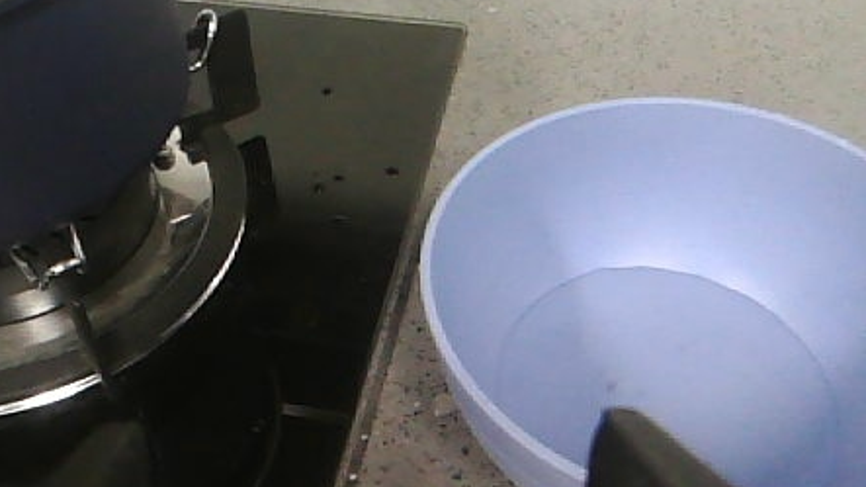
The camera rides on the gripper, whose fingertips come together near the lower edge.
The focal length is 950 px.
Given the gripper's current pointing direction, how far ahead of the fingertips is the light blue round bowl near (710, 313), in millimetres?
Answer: 196 mm
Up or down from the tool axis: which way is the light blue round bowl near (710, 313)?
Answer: Down
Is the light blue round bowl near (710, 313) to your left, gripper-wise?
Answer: No
